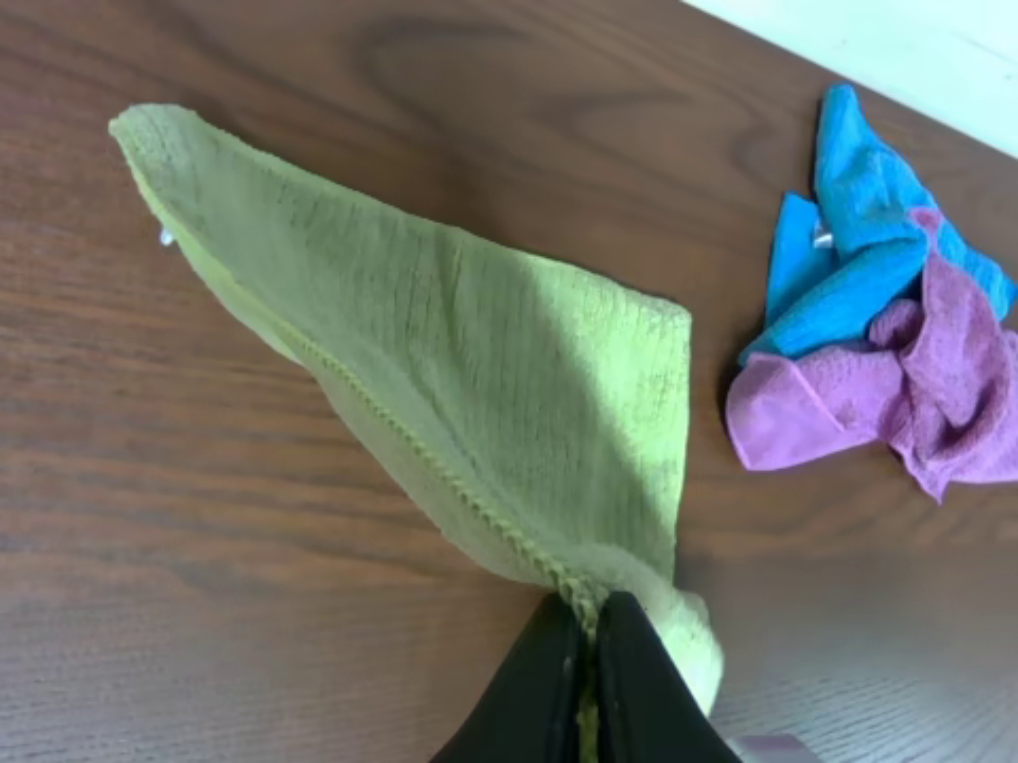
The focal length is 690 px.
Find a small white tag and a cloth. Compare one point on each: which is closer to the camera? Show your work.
Small white tag: pixel (166, 238), depth ≈ 27.0 cm
Cloth: pixel (474, 361), depth ≈ 32.0 cm
Comparison: 27.0 < 32.0
Answer: small white tag
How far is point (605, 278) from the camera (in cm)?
37.0
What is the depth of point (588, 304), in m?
0.356
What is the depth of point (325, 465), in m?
0.294
